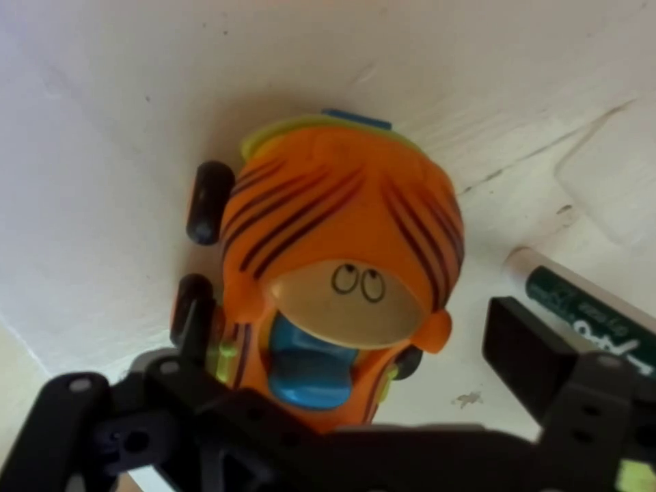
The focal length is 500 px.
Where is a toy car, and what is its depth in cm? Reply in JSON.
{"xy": [334, 223], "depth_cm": 13.9}
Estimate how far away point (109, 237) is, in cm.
19.1
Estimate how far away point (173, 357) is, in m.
0.117
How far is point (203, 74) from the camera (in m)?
0.174
